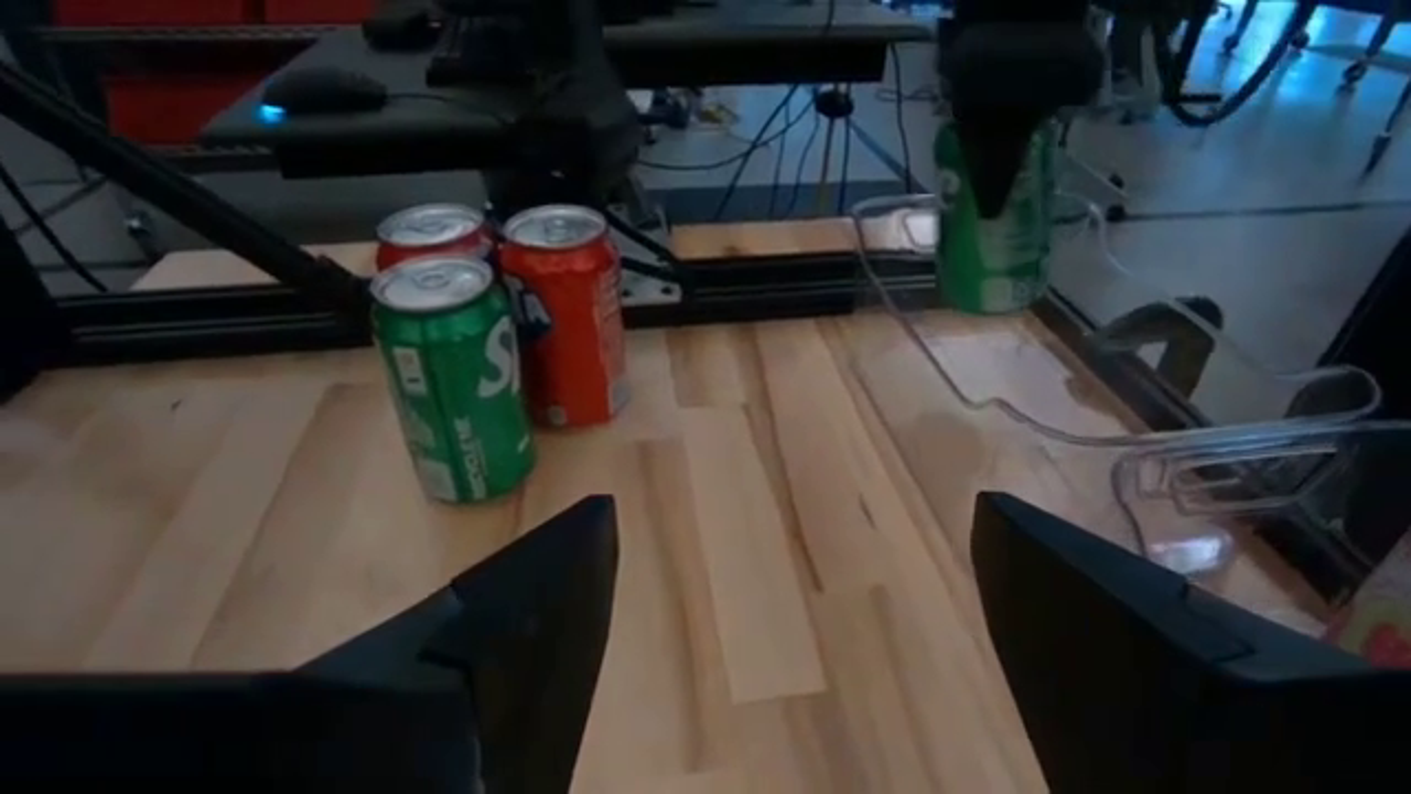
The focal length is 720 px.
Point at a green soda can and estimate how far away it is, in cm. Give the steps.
Position in the image: (993, 252)
Endpoints: (942, 218), (1052, 218)
Apparent size = 1052 - 942 = 110 px
Physical size: about 6.1 cm
Depth = focal length * physical size / apparent size = 720 * 6.1 / 110 = 39.9 cm
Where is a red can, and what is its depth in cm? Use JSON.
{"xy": [561, 263], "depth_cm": 37.4}
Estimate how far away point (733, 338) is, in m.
0.529
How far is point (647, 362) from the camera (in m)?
0.501
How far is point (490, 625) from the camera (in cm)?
6.6
